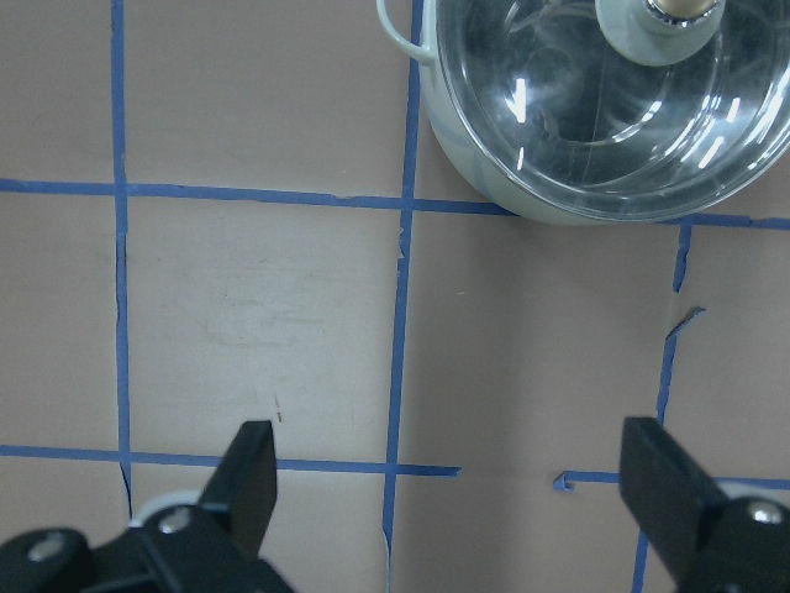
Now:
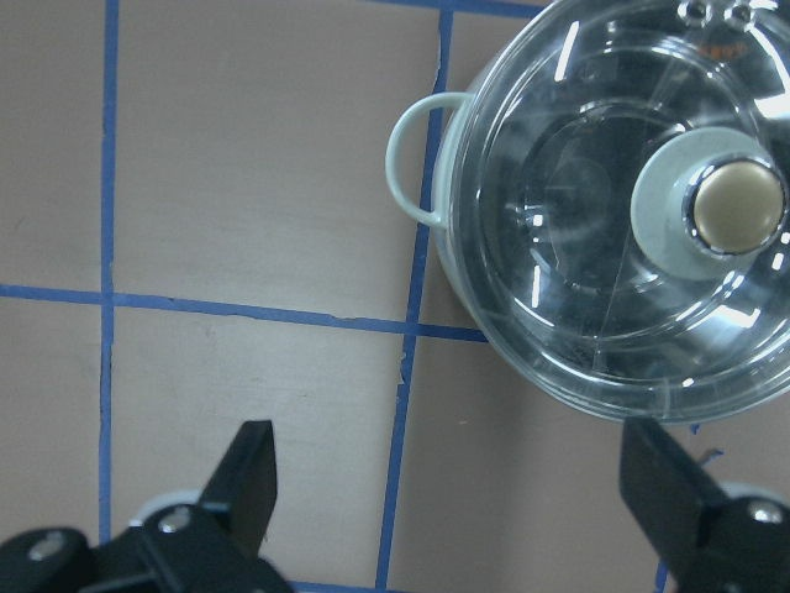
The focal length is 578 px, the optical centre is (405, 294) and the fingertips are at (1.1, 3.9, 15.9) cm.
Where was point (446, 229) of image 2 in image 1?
[434, 59]
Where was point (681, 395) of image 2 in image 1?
[669, 198]
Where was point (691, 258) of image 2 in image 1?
[652, 42]
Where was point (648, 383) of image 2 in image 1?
[636, 193]
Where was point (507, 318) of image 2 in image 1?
[497, 134]
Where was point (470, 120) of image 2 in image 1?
out of view
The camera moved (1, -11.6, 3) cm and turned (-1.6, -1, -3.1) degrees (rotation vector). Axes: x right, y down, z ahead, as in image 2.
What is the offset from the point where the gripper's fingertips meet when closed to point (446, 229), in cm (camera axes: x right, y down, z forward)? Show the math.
Same point in image 1: (434, 59)
Lens distortion: small
Without the rotation = (434, 59) rotated by (1.6, 1, 3.1) degrees = (458, 42)
Disparity in y = 42 - 229 = -187 px
Pixels from centre = 42 - 294 = -252 px
Depth = (focal length * move down - pixels from centre * move ahead) / disparity = (578 * (-11.6) - (-252) * 3) / (-187) = (-6704.8 - (-756)) / (-187) = -5948.8 / (-187) = 31.8 cm
Right of the camera = (x - centre x) * depth / focal length = (446 - 405) * 31.8 / 578 = 2.3 cm
Down from the camera = (y - centre y) * depth / focal length = (229 - 294) * 31.8 / 578 = -3.6 cm
Offset = (right, down, depth) - fingertips = (2.3, -3.6, 31.8) - (1.1, 3.9, 15.9) = (1.2, -7.5, 15.9) cm
Between the fingers? no
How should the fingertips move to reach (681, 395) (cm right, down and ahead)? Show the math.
Same point in image 1: (669, 198)
Lens distortion: small
Without the rotation = (669, 198) rotated by (1.6, 1, 3.1) degrees = (688, 195)
Disparity in y = 195 - 395 = -200 px
Pixels from centre = 195 - 294 = -99 px
Depth = (focal length * move down - pixels from centre * move ahead) / disparity = (578 * (-11.6) - (-99) * 3) / (-200) = (-6704.8 - (-297)) / (-200) = -6407.8 / (-200) = 32.0 cm
Right of the camera = (x - centre x) * depth / focal length = (681 - 405) * 32.0 / 578 = 15.3 cm
Down from the camera = (y - centre y) * depth / focal length = (395 - 294) * 32.0 / 578 = 5.6 cm
Offset = (right, down, depth) - fingertips = (15.3, 5.6, 32.0) - (1.1, 3.9, 15.9) = (14.2, 1.7, 16.1) cm
Between the fingers? no
